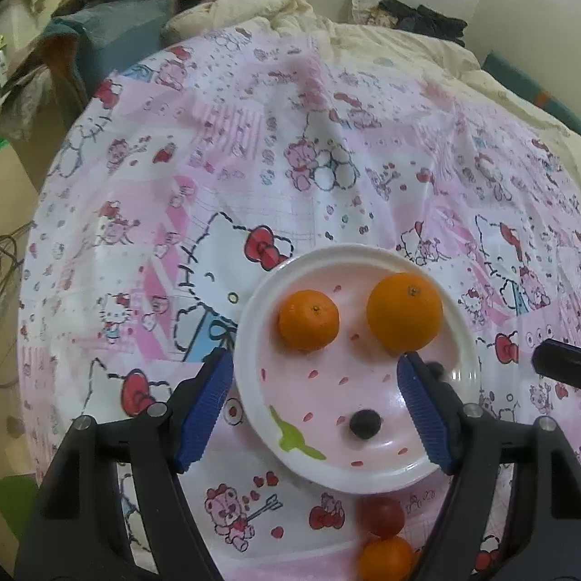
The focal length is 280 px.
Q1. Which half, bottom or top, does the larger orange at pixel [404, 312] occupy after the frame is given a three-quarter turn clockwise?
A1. top

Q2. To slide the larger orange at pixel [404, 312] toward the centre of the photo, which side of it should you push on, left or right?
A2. right

